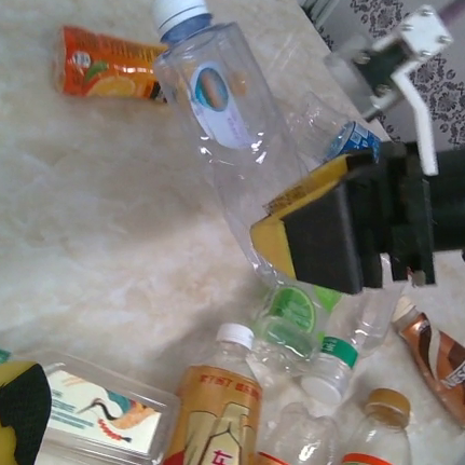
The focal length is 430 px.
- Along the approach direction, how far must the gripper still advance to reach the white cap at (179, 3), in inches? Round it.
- 8 in
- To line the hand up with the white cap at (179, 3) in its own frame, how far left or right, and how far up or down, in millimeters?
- 43 mm to the left; 82 mm up
